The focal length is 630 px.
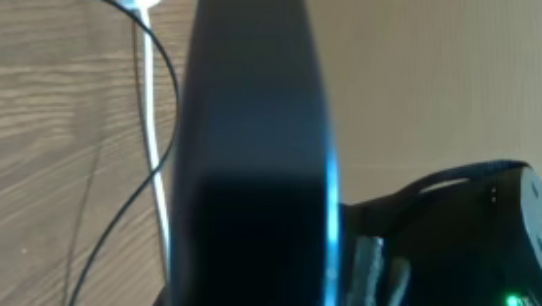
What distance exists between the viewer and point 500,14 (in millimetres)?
918

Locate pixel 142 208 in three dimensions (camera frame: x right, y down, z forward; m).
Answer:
(-0.134, 0.056, 0.650)

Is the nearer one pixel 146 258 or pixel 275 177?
pixel 275 177

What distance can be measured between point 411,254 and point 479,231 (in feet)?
0.09

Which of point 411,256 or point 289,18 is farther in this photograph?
point 411,256

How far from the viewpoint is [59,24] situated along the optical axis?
518mm

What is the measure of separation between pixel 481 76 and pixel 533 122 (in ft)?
0.32

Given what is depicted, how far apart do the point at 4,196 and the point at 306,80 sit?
0.45m

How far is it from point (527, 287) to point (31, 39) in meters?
0.40

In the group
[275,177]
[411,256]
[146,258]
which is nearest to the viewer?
[275,177]

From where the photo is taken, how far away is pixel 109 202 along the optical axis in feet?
1.95

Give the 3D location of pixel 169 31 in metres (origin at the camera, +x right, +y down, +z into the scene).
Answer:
(-0.118, -0.140, 0.710)

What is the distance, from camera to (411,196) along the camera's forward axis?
0.27m

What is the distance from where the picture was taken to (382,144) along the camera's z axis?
1.01 m

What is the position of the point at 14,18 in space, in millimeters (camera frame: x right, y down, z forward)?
(-199, -104, 465)

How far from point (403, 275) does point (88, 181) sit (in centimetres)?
37.6

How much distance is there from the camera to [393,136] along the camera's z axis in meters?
1.00

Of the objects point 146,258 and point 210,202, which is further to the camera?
point 146,258

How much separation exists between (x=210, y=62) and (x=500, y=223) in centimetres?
19.7

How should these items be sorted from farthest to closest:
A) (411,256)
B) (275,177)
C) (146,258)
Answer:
(146,258) → (411,256) → (275,177)

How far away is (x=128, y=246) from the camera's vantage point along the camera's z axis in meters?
0.62

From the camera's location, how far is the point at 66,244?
531 mm

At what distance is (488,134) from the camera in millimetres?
955
